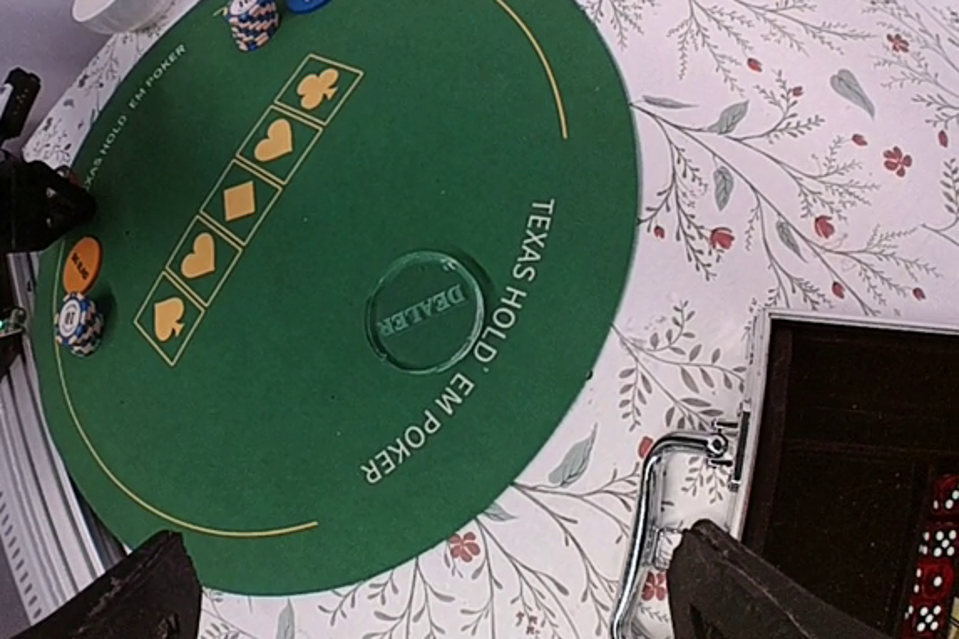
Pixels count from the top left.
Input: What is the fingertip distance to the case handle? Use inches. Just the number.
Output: 6.0
